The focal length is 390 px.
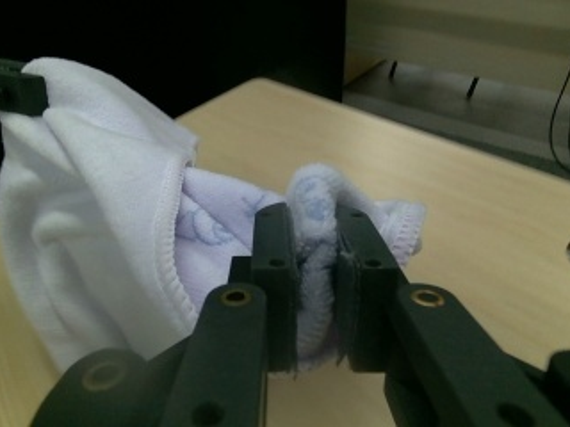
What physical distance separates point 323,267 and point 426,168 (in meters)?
0.391

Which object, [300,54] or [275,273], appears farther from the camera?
[300,54]

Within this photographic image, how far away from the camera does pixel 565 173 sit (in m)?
1.314

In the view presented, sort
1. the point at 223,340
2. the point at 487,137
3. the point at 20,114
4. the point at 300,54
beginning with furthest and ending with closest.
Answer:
the point at 487,137
the point at 300,54
the point at 20,114
the point at 223,340

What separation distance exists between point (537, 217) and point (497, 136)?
132.1 cm

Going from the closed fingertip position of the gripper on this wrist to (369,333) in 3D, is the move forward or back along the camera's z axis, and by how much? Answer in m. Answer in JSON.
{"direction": "back", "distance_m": 0.031}

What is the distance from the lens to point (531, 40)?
48.32 inches

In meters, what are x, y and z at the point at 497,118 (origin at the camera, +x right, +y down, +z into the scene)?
(0.870, -0.391, 1.603)

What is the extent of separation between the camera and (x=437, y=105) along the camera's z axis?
1.737 metres

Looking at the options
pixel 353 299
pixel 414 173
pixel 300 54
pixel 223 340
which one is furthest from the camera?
pixel 300 54

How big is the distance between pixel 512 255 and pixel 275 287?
33.6cm

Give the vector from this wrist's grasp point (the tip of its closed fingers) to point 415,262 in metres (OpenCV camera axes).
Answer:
(0.112, 0.038, 0.240)

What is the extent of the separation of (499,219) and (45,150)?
1.243 feet

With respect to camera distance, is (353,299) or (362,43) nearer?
(353,299)

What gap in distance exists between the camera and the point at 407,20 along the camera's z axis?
1445mm

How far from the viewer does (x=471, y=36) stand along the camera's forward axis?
1336mm

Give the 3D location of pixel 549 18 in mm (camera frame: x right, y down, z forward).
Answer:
(786, -581, 1166)

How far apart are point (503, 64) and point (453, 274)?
50.33 inches

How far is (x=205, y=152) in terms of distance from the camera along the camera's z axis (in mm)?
532

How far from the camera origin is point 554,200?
1.267ft

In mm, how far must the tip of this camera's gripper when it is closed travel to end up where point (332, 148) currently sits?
401

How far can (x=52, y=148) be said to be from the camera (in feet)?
0.665

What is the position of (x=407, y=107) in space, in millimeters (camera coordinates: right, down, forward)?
(551, -480, 1765)

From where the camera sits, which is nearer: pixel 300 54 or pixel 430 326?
pixel 430 326

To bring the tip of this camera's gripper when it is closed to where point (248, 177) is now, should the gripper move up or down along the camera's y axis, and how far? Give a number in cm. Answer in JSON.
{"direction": "up", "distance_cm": 5.2}

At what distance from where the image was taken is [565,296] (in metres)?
0.310

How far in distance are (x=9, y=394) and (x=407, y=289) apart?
0.371 metres
